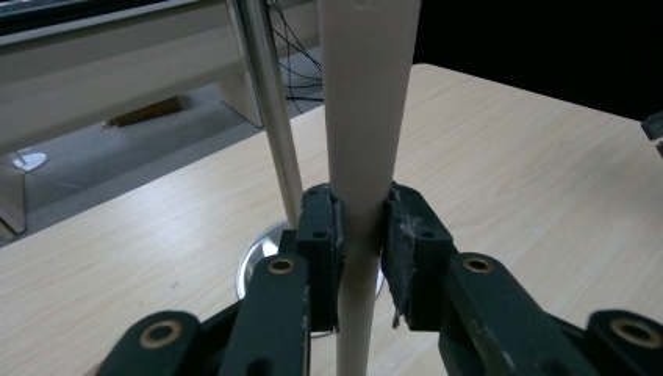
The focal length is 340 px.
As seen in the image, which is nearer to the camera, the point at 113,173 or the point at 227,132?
the point at 113,173

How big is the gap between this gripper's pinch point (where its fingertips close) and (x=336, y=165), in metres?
0.030

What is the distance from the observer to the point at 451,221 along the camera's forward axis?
37.2 centimetres

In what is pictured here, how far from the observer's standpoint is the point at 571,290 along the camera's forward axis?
29.7cm

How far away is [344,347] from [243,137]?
1651mm

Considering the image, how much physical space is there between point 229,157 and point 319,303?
468 mm

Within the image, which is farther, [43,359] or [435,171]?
[435,171]

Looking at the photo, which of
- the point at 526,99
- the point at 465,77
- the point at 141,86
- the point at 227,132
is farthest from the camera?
the point at 227,132

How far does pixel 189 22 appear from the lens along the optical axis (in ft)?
4.416

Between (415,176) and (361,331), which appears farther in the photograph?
(415,176)

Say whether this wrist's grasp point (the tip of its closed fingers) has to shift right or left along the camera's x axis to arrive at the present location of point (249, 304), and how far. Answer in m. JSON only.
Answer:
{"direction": "left", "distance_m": 0.024}

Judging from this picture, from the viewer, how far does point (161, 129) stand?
5.985 ft

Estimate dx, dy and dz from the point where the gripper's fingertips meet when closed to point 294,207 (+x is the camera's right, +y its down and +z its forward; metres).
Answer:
(-0.037, 0.007, 0.144)

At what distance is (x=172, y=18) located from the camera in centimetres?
129.9

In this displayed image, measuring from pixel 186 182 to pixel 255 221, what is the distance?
0.466 feet

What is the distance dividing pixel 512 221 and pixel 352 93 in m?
0.352

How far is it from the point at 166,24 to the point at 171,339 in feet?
5.025

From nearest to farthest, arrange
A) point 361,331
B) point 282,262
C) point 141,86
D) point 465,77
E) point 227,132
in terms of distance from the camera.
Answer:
point 282,262 < point 361,331 < point 465,77 < point 141,86 < point 227,132

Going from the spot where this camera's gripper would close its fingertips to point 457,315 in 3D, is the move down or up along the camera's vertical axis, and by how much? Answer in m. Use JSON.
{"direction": "down", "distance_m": 0.019}

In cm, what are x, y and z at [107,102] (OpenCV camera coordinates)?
(-86.3, -32.9, 129.4)

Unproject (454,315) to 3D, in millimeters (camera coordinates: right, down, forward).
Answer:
(26, 27, 72)

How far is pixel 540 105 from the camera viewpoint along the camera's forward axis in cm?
54.5

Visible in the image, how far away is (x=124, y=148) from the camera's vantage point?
1707 millimetres

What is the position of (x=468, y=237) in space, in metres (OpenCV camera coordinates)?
(0.142, 0.051, 0.353)

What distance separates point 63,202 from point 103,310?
4.566 ft

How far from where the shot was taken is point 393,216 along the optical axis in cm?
9.1

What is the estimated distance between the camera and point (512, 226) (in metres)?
0.359
